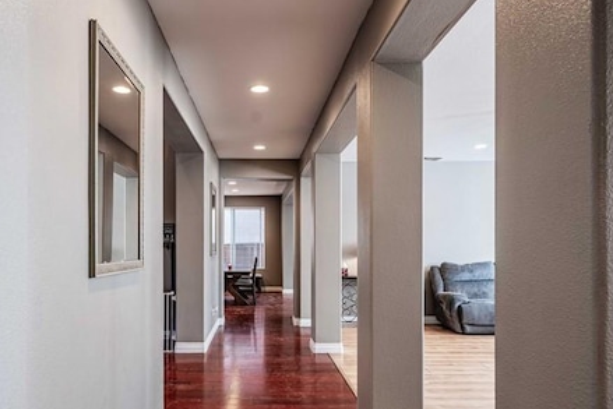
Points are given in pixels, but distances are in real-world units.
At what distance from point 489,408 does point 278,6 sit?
3.13 m

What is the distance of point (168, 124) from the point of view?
4231mm

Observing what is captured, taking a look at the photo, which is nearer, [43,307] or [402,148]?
[43,307]

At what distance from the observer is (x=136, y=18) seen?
2455 mm

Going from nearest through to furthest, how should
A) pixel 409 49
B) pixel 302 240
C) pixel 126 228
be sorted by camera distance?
pixel 126 228
pixel 409 49
pixel 302 240

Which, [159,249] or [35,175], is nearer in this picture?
[35,175]

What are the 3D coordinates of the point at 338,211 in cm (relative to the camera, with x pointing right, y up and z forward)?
(35, -9, 572)

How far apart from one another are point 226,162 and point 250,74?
3848 mm

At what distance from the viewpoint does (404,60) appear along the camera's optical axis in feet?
9.25

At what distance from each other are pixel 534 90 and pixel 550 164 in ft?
0.61

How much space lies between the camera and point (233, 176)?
25.3 feet

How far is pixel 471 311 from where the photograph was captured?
685cm

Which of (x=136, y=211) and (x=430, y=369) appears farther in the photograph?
(x=430, y=369)

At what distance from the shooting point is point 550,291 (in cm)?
108

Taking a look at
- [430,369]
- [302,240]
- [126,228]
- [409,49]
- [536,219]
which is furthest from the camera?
[302,240]

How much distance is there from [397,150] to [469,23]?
1.15 m

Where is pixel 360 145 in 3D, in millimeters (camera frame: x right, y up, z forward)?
(326, 357, 3131)

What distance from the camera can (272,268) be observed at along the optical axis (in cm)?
1295

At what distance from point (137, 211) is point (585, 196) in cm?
189

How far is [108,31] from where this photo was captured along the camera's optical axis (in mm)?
2015

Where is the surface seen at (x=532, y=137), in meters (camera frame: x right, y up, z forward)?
(0.50, 0.15, 1.18)

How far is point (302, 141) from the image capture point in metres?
6.44

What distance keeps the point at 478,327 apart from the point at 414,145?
15.8 ft
